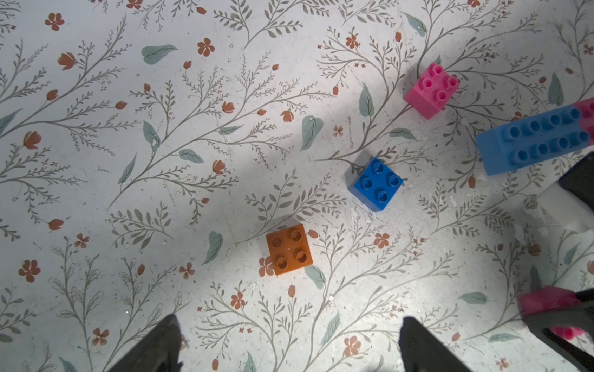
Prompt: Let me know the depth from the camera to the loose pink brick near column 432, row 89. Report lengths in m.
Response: 0.214 m.

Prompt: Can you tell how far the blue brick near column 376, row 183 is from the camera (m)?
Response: 0.199 m.

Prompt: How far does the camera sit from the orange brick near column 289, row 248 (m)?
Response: 0.188 m.

